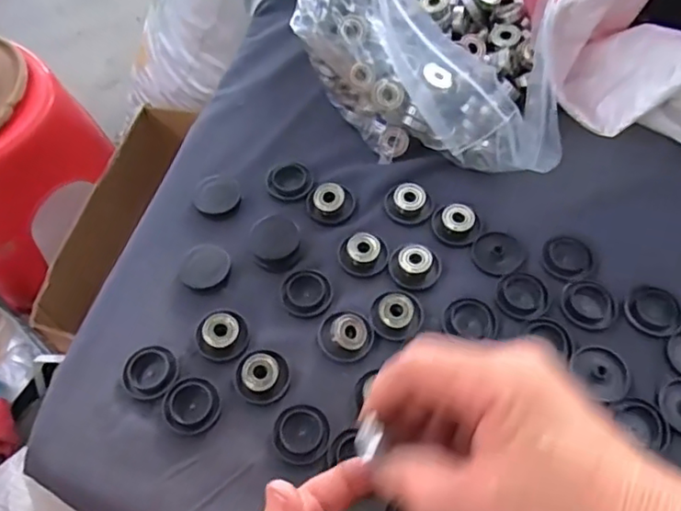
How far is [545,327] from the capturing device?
0.366 meters

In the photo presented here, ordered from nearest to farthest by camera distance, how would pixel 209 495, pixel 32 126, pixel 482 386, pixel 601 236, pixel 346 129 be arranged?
pixel 482 386 → pixel 209 495 → pixel 601 236 → pixel 346 129 → pixel 32 126

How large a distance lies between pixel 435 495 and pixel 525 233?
0.226 metres

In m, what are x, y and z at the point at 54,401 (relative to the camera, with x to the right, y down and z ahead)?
(-0.174, 0.089, 0.364)

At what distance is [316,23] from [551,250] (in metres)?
0.229

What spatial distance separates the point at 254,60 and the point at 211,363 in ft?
0.892

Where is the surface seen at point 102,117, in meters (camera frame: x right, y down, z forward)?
(-0.464, -0.270, 1.166)

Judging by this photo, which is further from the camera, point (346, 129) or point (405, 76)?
point (346, 129)

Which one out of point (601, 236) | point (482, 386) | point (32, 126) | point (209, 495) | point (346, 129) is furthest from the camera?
point (32, 126)

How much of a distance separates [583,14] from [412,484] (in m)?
0.302

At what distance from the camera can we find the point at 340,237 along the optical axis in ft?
1.343

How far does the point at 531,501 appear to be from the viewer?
20.9cm

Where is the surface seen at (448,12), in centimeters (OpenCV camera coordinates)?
(7.8, -17.7, 43.4)

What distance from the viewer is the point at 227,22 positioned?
28.48 inches

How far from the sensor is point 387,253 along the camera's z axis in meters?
0.398

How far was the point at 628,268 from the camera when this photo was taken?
38.6 centimetres

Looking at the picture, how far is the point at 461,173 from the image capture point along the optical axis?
0.433m

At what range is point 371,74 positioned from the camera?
0.421 meters

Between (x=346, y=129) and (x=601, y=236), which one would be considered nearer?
(x=601, y=236)

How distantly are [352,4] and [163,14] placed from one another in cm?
53.5

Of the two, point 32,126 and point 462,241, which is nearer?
point 462,241

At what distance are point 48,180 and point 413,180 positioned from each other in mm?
657

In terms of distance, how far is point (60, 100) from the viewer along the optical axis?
2.798ft
